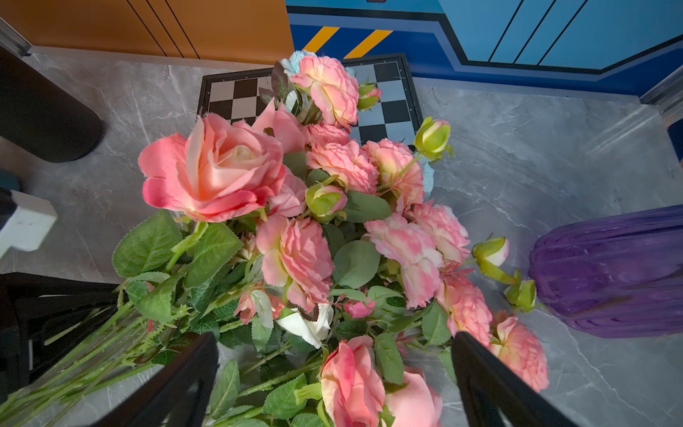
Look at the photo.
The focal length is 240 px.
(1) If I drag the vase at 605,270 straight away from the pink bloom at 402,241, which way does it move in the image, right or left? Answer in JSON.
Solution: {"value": "right"}
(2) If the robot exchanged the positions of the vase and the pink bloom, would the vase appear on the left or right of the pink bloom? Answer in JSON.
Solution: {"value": "left"}
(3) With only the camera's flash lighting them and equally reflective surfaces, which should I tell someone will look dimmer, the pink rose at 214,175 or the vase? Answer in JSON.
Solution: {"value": "the vase"}
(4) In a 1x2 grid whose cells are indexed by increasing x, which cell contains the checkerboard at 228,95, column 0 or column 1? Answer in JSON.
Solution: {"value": "column 0"}
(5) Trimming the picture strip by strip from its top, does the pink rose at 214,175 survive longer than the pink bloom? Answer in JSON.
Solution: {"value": "no"}
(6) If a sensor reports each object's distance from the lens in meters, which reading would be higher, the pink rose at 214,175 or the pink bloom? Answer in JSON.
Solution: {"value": "the pink bloom"}
